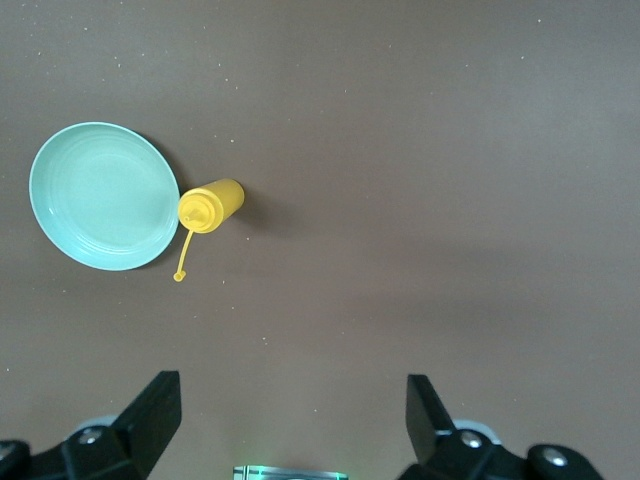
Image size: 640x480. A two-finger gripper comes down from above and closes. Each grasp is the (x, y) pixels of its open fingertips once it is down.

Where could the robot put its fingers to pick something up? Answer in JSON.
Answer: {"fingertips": [[188, 180], [223, 234]]}

